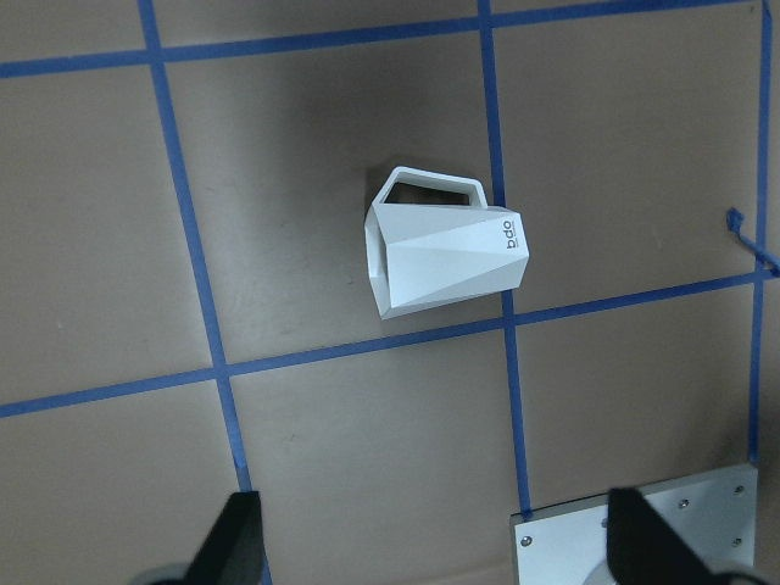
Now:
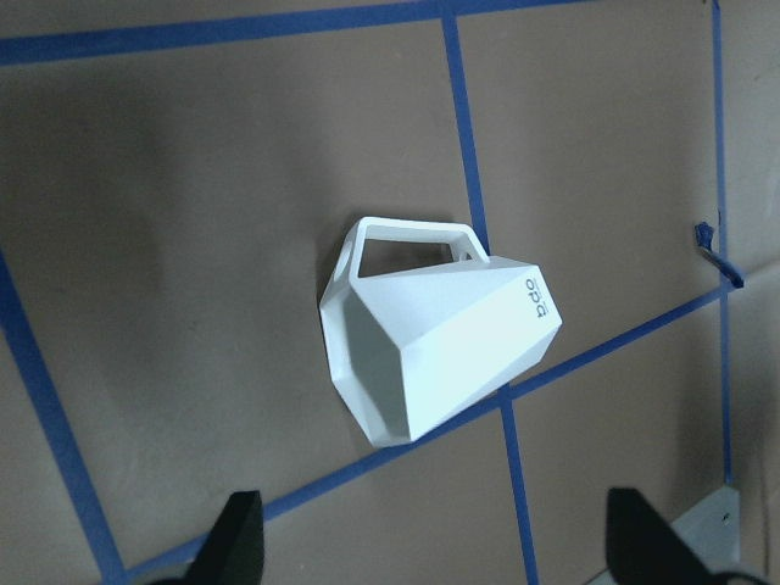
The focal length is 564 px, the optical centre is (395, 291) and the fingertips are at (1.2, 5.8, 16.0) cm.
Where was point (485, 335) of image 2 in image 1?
[457, 250]
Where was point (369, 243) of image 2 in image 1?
[401, 185]
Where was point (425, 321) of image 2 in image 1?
[412, 232]
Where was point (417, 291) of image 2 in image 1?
[413, 215]
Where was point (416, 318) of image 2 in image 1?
[406, 230]
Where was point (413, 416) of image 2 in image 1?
[393, 292]
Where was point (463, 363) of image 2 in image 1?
[436, 266]
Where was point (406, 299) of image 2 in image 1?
[404, 218]
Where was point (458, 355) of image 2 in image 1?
[432, 259]
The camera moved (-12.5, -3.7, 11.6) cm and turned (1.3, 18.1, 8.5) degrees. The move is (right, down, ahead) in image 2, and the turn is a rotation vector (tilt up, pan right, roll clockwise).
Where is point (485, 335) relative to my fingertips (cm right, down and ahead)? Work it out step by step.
Same point in image 1: (457, 250)
Lens distortion: small
With the camera's turn undone = (457, 250) rotated by (-1.3, -18.1, -8.5) degrees = (272, 267)
Disparity in x = 272 − 485 = -213 px
Pixels from centre = 272 − 395 = -123 px
Depth = (focal length × move right − pixels from centre × move ahead) / disparity = (564 × (-12.5) − (-123) × 11.6) / (-213) = (-7050 − (-1426.8)) / (-213) = -5623.2 / (-213) = 26.4 cm
Right of the camera = (x − centre x) × depth / focal length = (485 − 395) × 26.4 / 564 = 4.2 cm
Down from the camera = (y − centre y) × depth / focal length = (335 − 291) × 26.4 / 564 = 2.1 cm
From the fingertips = (right, down, depth) − fingertips = (4.2, 2.1, 26.4) − (1.2, 5.8, 16.0) = (3.0, -3.7, 10.4) cm
Between the fingers? no
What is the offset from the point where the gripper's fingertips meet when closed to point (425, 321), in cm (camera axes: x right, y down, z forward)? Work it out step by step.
Same point in image 1: (412, 232)
Lens distortion: small
With the camera's turn undone = (412, 232) rotated by (-1.3, -18.1, -8.5) degrees = (222, 254)
Disparity in x = 222 − 425 = -203 px
Pixels from centre = 222 − 395 = -173 px
Depth = (focal length × move right − pixels from centre × move ahead) / disparity = (564 × (-12.5) − (-173) × 11.6) / (-203) = (-7050 − (-2006.8)) / (-203) = -5043.2 / (-203) = 24.8 cm
Right of the camera = (x − centre x) × depth / focal length = (425 − 395) × 24.8 / 564 = 1.3 cm
Down from the camera = (y − centre y) × depth / focal length = (321 − 291) × 24.8 / 564 = 1.3 cm
From the fingertips = (right, down, depth) − fingertips = (1.3, 1.3, 24.8) − (1.2, 5.8, 16.0) = (0.1, -4.5, 8.8) cm
Between the fingers? no
